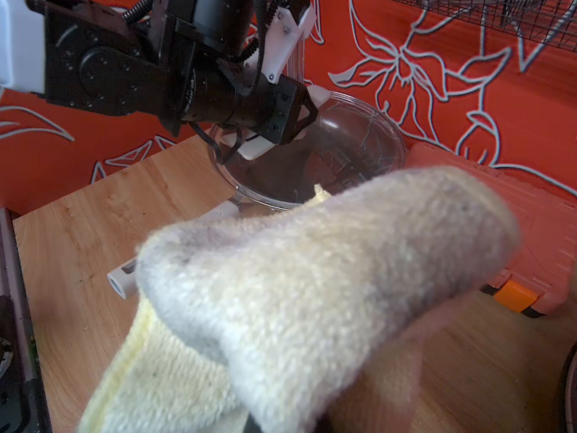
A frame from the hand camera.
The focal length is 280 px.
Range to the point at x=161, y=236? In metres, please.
Around 0.097 m
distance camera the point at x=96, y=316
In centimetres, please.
Around 40.7 cm
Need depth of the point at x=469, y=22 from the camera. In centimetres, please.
Around 45.1 cm
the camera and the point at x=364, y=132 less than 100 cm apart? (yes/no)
Yes
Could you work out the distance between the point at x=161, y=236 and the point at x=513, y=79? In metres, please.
Around 0.558 m
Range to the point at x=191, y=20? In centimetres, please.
Around 22.6 cm
